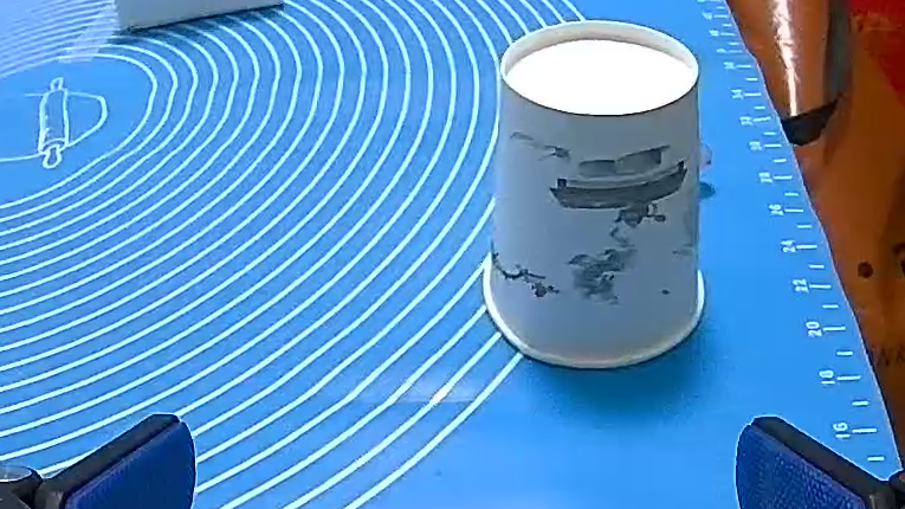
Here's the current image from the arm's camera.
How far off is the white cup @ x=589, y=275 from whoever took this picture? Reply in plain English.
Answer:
The distance from the camera to the white cup @ x=589, y=275 is 233 mm.
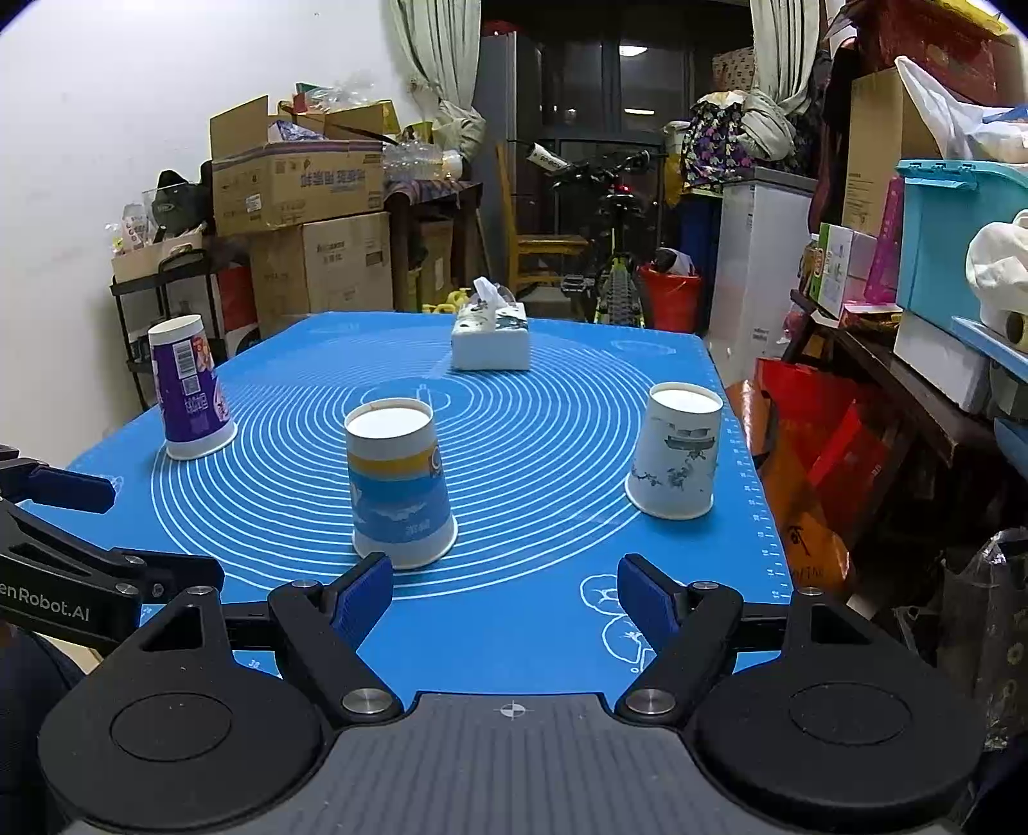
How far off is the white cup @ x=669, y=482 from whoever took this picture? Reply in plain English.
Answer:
The distance from the camera to the white cup @ x=669, y=482 is 312 mm.
